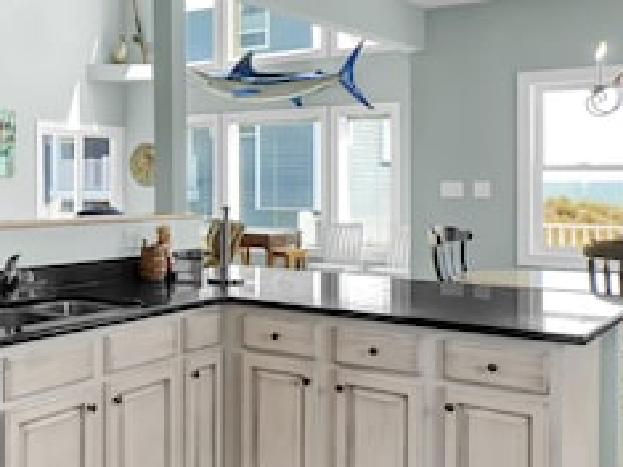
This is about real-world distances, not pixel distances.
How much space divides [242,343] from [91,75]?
7.15 meters

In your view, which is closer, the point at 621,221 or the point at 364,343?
the point at 364,343

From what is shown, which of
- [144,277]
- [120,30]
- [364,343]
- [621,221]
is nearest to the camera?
[364,343]

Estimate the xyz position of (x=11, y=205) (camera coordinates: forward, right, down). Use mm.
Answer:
(8587, -3176, -285)

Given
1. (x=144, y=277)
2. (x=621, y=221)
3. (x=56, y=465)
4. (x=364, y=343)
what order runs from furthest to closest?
1. (x=621, y=221)
2. (x=144, y=277)
3. (x=364, y=343)
4. (x=56, y=465)

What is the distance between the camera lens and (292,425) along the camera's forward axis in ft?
10.5

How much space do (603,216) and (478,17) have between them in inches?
67.8

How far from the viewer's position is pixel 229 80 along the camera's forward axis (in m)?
8.17

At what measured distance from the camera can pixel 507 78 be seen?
22.5 ft

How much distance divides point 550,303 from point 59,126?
7058 mm

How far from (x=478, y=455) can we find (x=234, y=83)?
5.79 metres

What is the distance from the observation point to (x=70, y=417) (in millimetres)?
2564

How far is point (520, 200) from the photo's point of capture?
22.5 feet

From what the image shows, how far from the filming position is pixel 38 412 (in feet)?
7.99

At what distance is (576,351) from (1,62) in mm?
7153

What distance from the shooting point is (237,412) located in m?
3.32

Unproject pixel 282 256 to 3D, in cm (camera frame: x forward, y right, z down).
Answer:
(798, -31, 20)

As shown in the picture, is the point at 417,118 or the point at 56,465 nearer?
the point at 56,465

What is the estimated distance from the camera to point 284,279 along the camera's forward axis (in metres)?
3.92

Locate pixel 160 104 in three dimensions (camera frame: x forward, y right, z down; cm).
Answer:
(407, -74, -63)

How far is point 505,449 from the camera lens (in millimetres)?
2870

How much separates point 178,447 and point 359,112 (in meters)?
5.89

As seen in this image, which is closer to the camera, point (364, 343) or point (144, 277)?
point (364, 343)
